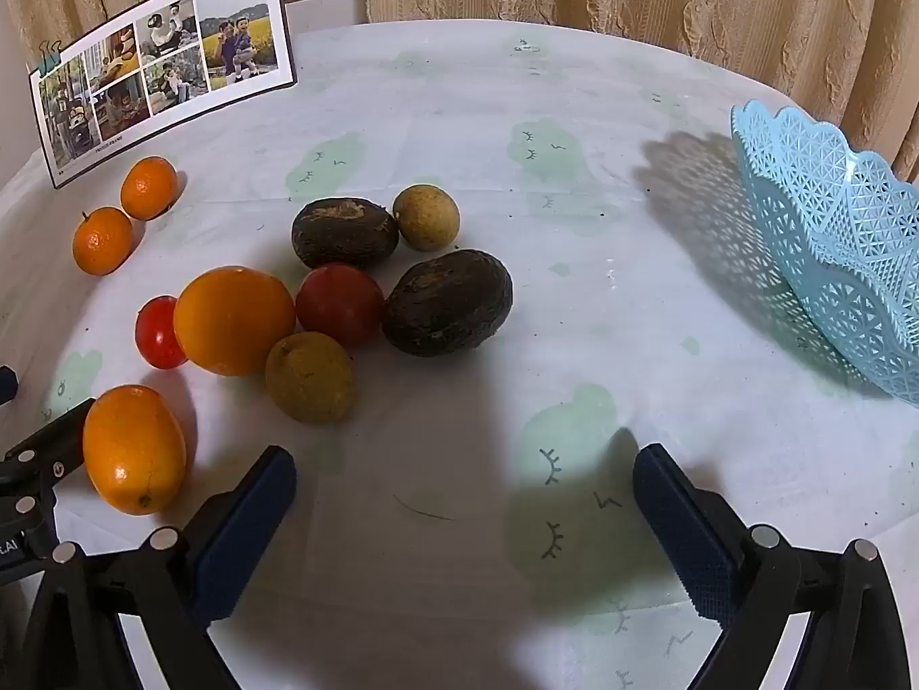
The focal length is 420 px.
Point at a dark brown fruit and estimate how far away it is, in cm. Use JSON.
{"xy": [452, 301], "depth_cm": 11.5}
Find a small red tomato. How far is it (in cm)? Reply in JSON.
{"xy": [155, 340], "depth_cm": 12.0}
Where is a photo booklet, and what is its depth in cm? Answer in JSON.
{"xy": [208, 44], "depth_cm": 25.6}
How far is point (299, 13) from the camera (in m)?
0.532
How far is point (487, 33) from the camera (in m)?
0.341
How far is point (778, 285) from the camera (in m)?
0.153
